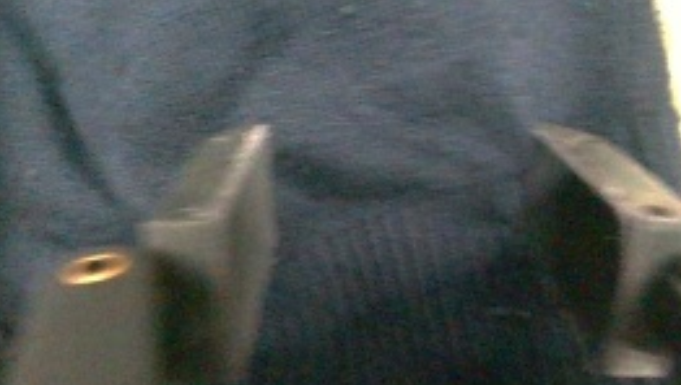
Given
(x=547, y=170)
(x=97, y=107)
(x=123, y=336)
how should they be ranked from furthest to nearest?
(x=97, y=107), (x=547, y=170), (x=123, y=336)

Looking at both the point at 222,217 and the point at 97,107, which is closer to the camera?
the point at 222,217

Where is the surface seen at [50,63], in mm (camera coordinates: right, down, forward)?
(-70, -31, 141)

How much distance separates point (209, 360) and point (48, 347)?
0.024 meters

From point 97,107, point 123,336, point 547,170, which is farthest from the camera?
point 97,107

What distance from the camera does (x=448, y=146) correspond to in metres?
0.121

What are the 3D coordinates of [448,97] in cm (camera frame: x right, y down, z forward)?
(2.3, -2.0, 11.8)

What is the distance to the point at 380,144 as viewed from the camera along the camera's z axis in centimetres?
12.2

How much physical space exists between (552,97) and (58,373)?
10.3 cm

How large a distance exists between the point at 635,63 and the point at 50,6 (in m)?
0.133

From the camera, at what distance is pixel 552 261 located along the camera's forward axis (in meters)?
0.099

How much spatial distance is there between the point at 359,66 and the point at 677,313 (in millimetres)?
75

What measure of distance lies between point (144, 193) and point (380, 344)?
0.066 metres

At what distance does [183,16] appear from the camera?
0.124 meters

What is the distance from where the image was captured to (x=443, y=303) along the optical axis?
0.121 m

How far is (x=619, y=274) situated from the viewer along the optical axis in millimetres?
77

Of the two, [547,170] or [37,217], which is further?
[37,217]

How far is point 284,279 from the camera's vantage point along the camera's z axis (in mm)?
132

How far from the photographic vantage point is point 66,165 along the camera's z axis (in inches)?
5.73

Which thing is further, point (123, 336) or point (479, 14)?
point (479, 14)

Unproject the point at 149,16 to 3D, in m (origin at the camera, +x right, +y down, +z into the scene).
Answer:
(-0.042, -0.039, 0.127)

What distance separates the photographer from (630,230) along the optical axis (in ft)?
0.242

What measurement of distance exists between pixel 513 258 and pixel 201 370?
7.0 centimetres
